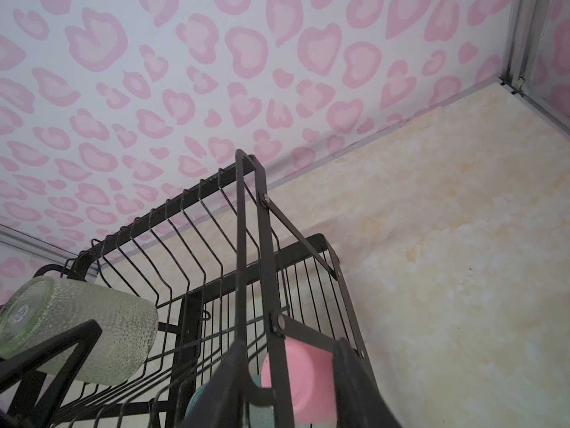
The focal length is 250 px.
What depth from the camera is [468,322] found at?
28.8 centimetres

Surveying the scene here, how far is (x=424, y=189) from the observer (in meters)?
0.396

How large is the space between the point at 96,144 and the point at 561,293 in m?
0.763

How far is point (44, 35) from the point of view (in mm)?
371

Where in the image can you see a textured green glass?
[120,331]

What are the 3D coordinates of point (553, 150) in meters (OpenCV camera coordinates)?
(0.372, -0.084, 0.335)

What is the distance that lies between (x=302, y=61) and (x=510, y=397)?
495 millimetres

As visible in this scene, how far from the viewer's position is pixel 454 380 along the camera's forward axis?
0.270 metres

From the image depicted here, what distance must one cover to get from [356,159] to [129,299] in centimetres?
43.5

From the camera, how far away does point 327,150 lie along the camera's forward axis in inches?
21.91

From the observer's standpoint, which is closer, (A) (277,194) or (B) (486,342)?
(B) (486,342)

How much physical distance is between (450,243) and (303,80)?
34.6 cm

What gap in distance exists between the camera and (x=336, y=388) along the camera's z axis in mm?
85

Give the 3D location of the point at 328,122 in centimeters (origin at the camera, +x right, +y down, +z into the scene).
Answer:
(9.0, -17.8, 50.6)

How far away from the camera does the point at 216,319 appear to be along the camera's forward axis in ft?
1.531

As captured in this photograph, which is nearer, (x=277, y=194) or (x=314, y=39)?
(x=314, y=39)

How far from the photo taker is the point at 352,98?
471mm

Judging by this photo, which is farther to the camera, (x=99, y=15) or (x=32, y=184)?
(x=32, y=184)
